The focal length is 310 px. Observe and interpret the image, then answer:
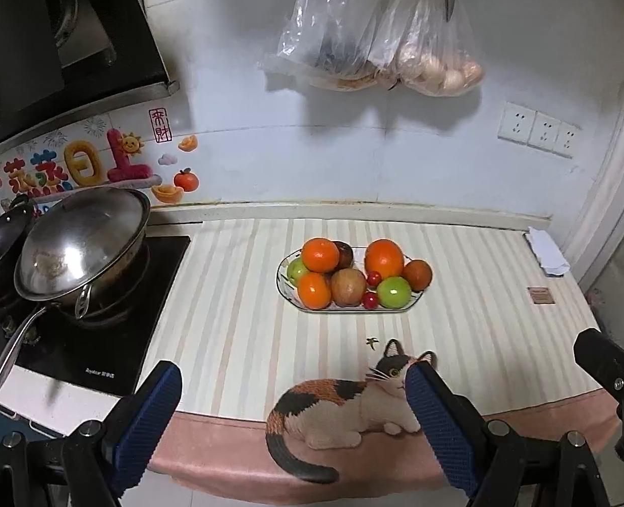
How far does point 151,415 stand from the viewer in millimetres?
80

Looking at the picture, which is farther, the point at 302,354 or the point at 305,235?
the point at 305,235

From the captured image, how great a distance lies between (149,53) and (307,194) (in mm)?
453

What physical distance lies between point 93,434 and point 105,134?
2.360ft

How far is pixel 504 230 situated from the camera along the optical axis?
72.2 cm

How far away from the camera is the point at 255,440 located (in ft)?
1.221

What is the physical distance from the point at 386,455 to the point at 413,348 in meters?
0.186

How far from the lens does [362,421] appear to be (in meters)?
0.395

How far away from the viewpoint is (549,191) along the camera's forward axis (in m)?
0.647

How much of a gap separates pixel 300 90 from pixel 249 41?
13.6 cm

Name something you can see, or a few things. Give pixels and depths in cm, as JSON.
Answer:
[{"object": "fruit plate", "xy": [352, 309], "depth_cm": 54.1}]

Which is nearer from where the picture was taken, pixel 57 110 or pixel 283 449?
pixel 283 449

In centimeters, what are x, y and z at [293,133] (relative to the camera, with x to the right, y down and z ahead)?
(-3.5, -24.4, 59.4)

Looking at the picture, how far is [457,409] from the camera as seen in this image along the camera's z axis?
0.079 metres

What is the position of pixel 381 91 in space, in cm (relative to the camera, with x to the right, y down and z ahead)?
(13.6, -31.1, 52.6)

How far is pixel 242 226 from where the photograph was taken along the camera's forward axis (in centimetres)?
71.0

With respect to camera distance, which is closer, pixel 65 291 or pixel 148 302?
pixel 65 291

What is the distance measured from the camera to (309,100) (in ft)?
1.784
